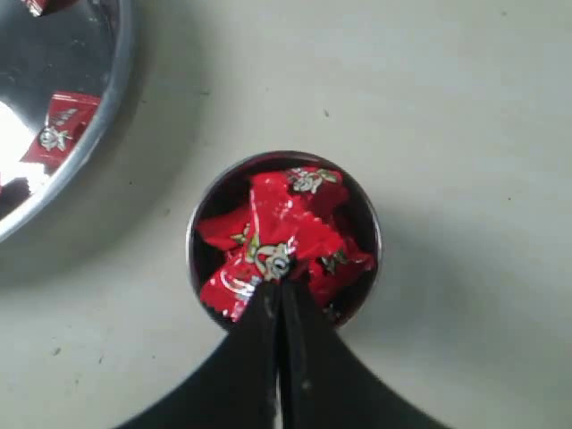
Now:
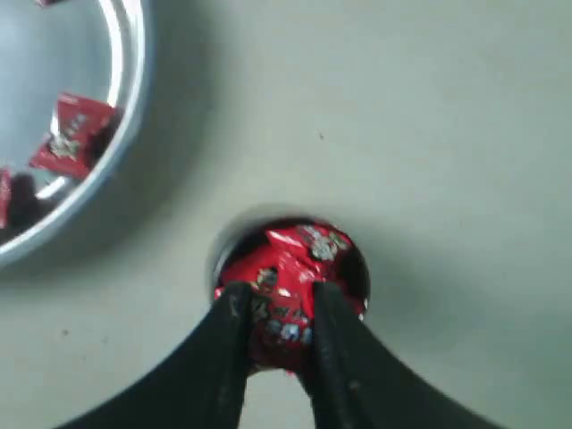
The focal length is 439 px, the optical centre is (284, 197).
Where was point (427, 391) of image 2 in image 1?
on the gripper
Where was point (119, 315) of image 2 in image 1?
[117, 323]
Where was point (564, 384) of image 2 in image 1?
out of view
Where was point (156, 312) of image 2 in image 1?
[158, 316]
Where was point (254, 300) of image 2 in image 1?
on the gripper
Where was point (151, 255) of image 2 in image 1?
[150, 251]
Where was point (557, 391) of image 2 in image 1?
out of view
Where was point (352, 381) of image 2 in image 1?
on the gripper
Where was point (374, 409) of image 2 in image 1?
on the gripper
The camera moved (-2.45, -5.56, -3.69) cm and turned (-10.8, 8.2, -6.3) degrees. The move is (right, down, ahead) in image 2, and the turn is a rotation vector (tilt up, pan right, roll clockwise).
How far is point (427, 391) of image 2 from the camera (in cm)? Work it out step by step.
In image 1: it moves with the camera, so can't triangulate
Depth ≈ 6.6 cm
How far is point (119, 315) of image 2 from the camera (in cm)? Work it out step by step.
In image 1: (117, 323)
Lens distortion: small
Without the rotation = (117, 323) rotated by (10.8, -8.2, 6.3) degrees = (38, 220)
Shift in y = 220 - 315 = -95 px
Pixels from centre = 220 - 197 = 23 px
Depth = (focal length × move down - pixels from centre × move ahead) / shift = (439 × (-5.56) - 23 × (-3.69)) / (-95) = (-2440.84 - (-84.87)) / (-95) = -2355.97 / (-95) = 24.8 cm
